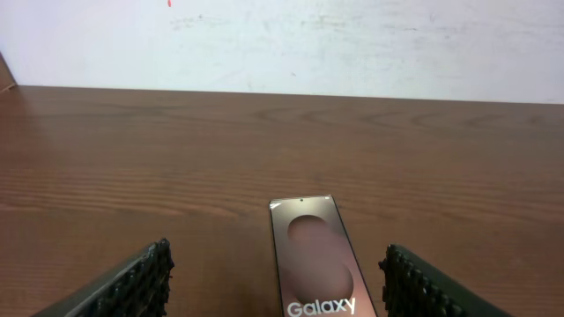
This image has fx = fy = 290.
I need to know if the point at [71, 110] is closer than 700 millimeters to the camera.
yes
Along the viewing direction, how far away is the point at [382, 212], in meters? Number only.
0.337
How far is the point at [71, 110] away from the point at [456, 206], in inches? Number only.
24.8
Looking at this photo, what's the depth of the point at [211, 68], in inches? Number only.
22.3
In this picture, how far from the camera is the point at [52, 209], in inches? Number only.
12.6
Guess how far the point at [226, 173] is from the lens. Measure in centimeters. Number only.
38.3
